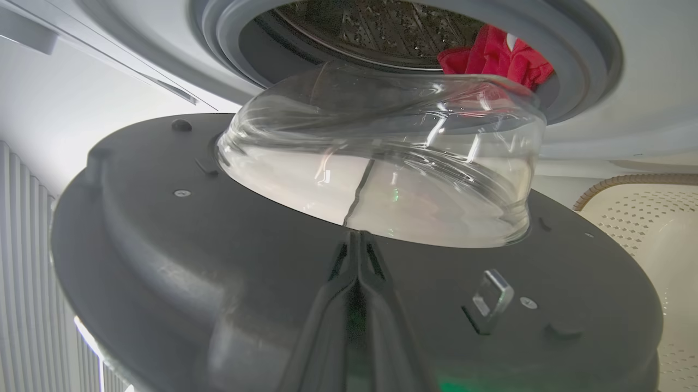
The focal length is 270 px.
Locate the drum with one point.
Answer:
(381, 27)

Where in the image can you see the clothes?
[496, 54]

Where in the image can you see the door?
(191, 262)

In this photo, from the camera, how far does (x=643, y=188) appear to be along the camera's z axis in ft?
1.54

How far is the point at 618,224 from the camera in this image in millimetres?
510
